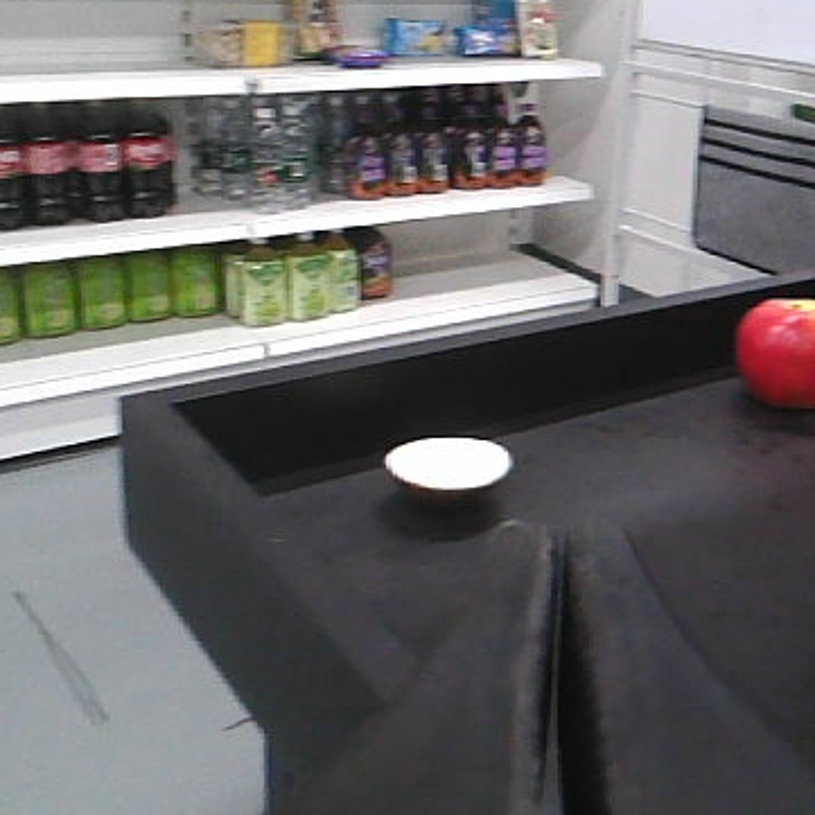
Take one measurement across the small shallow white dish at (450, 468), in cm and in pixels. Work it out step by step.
True size: about 7.9 cm
Edges: (387, 468), (509, 468)
Size in pixels = 509 - 387 = 122 px
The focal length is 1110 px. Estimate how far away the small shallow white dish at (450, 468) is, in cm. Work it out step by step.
Depth = focal length * true size / size in pixels = 1110 * 7.9 / 122 = 71.9 cm
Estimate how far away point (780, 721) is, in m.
0.554
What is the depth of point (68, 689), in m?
1.600
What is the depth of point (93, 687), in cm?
160.2
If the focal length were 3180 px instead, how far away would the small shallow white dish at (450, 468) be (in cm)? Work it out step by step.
Depth = focal length * true size / size in pixels = 3180 * 7.9 / 122 = 205.9 cm
